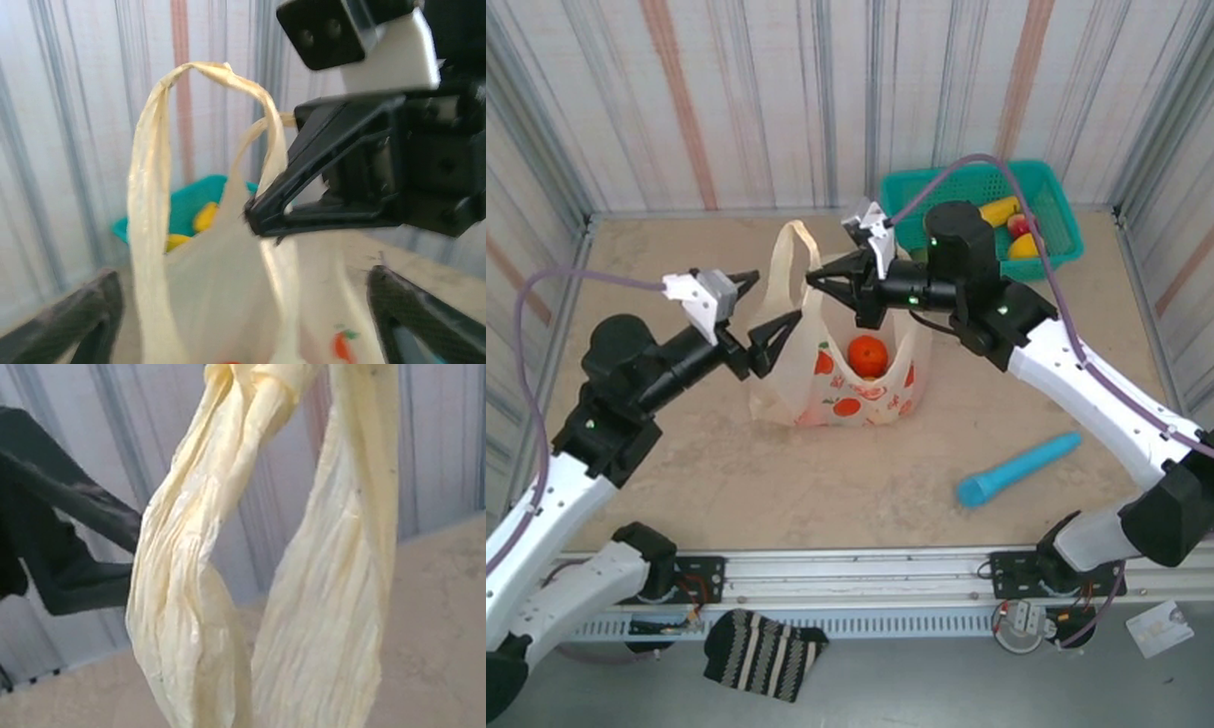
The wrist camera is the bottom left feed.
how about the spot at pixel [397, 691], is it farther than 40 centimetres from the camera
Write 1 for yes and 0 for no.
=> 1
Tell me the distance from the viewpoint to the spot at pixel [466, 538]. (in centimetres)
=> Around 72.8 centimetres.
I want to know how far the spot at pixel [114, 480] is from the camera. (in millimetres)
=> It's about 667 millimetres away.
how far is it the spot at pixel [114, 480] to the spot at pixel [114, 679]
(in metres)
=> 0.226 metres
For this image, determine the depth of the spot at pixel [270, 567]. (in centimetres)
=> I'd estimate 79.0 centimetres.
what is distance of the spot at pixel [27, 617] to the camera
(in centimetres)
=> Approximately 71.8 centimetres.
